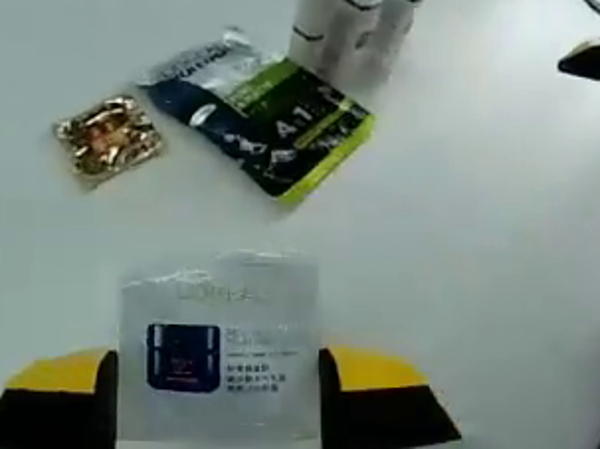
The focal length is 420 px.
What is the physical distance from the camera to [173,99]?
279mm

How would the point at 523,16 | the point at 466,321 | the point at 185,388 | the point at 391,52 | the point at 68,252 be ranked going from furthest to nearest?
1. the point at 523,16
2. the point at 391,52
3. the point at 466,321
4. the point at 68,252
5. the point at 185,388

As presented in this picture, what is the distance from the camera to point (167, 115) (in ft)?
0.901

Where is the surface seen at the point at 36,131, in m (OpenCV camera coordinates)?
(-0.181, -0.061, 0.243)

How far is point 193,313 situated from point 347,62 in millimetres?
248

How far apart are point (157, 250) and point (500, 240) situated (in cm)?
24.2

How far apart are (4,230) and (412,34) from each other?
413 millimetres

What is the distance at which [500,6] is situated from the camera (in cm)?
51.7

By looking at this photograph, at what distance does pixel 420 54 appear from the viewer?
1.267 feet

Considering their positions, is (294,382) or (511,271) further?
(511,271)

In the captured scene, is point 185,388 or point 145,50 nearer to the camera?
point 185,388

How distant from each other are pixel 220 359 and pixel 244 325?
0.012 metres

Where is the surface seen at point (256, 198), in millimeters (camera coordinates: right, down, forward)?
(-27, -16, 261)

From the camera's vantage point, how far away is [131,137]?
25.8 cm

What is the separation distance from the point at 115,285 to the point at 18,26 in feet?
0.897

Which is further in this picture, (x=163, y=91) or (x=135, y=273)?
(x=163, y=91)

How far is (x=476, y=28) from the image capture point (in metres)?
0.452

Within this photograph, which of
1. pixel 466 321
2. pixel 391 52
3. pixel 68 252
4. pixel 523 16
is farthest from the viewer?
pixel 523 16

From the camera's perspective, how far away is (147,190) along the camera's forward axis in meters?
0.244

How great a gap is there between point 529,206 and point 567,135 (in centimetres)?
14.7

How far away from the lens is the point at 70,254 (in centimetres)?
21.2

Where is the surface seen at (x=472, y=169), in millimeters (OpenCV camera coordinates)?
(143, -40, 321)

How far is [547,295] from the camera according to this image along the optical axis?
28.0cm
